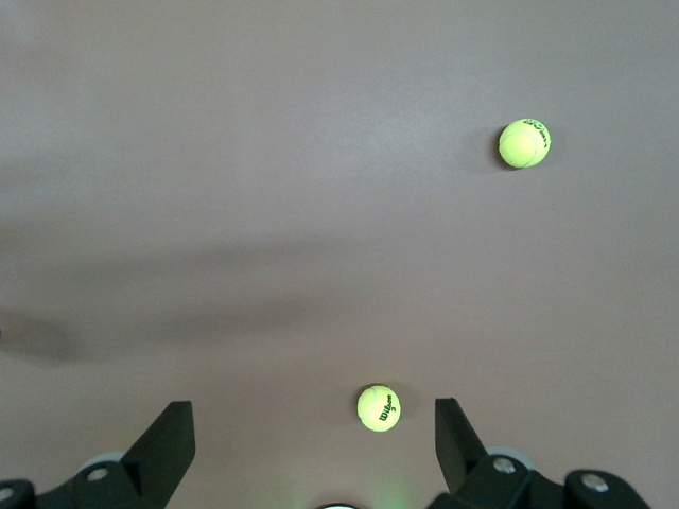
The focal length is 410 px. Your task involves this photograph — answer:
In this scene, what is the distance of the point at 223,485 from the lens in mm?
716

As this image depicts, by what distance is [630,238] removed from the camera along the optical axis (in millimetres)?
633

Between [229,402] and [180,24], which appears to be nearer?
[180,24]

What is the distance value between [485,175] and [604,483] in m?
0.57

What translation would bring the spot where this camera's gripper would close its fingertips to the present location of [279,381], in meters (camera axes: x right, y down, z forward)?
(-0.092, 0.147, 0.513)

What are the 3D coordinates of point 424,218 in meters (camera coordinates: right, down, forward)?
(0.126, -0.057, 0.626)

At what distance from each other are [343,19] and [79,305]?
0.59 meters

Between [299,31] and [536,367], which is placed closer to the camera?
[299,31]

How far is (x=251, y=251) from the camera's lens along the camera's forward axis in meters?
0.63

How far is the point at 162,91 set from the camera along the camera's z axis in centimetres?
58.8

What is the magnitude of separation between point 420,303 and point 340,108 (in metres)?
0.32

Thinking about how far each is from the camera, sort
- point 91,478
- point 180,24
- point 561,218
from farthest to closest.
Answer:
point 561,218
point 180,24
point 91,478

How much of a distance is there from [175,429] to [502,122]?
0.60 meters

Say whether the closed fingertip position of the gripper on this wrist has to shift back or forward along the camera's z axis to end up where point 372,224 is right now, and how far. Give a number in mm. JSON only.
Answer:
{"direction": "forward", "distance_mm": 464}

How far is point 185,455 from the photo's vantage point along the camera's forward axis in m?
0.14

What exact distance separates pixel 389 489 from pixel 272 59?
72.9 cm

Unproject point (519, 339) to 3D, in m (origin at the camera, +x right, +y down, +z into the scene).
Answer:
(0.289, 0.136, 0.666)

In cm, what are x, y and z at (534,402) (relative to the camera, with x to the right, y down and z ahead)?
(32.4, 24.7, 68.8)

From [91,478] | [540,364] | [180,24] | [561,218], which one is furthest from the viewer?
[540,364]

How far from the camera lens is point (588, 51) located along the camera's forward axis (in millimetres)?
580

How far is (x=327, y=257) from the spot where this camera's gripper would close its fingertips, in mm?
477

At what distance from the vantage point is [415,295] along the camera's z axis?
2.132 feet

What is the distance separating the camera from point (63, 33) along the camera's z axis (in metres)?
0.57

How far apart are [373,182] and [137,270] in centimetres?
39.2

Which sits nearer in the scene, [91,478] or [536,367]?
[91,478]

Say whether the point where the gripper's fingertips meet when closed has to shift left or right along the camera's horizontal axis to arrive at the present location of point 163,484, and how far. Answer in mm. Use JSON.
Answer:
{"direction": "left", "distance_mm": 45}

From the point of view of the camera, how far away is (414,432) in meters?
0.70
